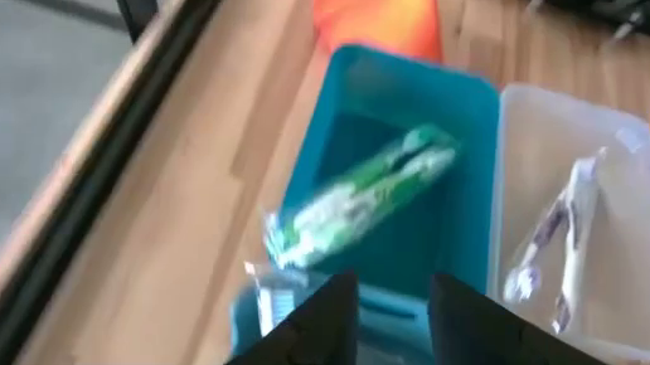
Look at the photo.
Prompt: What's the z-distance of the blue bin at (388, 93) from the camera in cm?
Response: about 32.8 centimeters

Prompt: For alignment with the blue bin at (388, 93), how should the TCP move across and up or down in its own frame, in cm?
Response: 1.5 centimeters right, then 4.1 centimeters up

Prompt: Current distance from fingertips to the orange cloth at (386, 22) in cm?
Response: about 28.6 centimeters

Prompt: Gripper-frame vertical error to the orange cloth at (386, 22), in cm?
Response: 9.6 centimeters up

